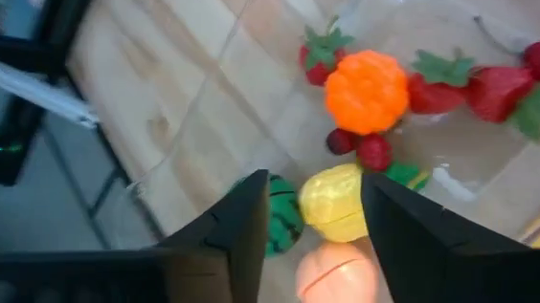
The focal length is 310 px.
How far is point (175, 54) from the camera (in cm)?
32.8
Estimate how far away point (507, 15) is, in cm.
18.1
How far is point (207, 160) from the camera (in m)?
0.311
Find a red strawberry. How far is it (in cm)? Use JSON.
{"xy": [500, 83], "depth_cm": 16.1}
